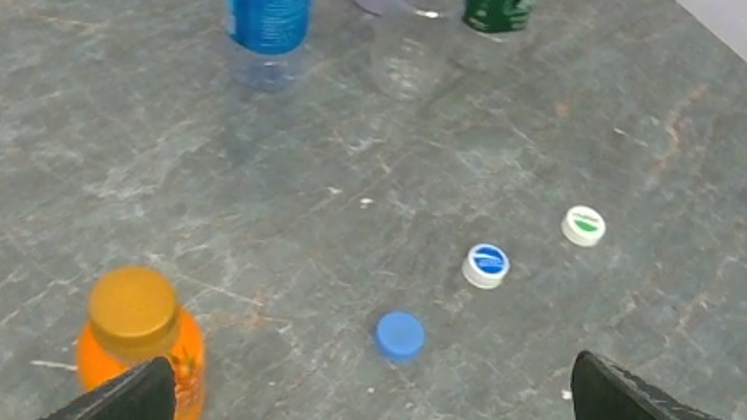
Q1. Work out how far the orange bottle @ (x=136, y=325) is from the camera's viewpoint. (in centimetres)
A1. Roughly 30.8 centimetres.

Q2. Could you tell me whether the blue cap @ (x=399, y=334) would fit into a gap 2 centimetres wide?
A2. No.

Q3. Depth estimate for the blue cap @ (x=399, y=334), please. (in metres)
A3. Roughly 0.460 metres.

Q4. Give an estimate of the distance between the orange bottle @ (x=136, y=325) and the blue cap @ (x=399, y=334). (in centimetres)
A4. Roughly 19.5 centimetres.

